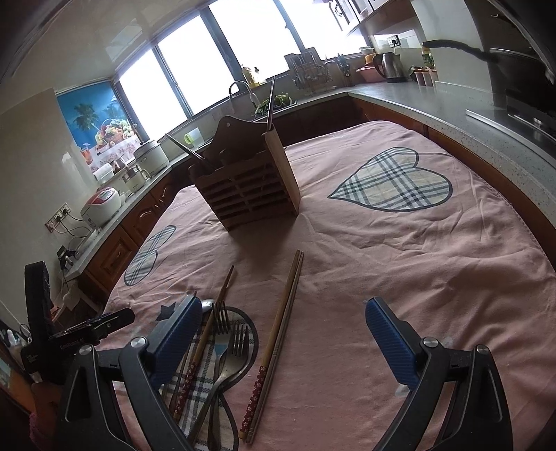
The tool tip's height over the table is 3.1 in.
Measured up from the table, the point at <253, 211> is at 1.0 in.
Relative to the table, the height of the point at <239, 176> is 3.6 in.
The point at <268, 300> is 0.0 in above the table.
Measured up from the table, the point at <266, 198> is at 1.7 in.
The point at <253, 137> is 5.1 in above the table.
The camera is 7.1 in above the table.
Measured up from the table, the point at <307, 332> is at 0.0 in.
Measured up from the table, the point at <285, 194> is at 1.5 in.
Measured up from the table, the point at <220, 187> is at 3.4 in.
